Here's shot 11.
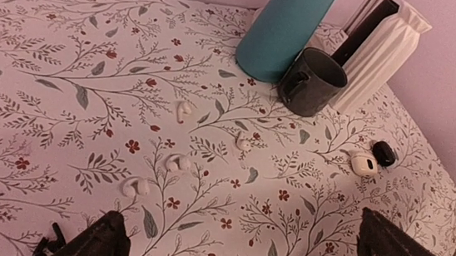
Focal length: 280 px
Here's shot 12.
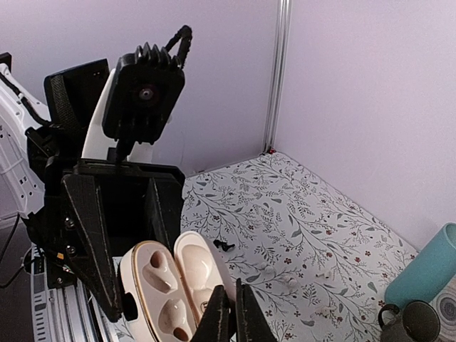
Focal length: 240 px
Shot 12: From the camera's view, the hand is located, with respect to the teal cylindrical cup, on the left.
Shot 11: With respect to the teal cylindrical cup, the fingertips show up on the left side of the frame.
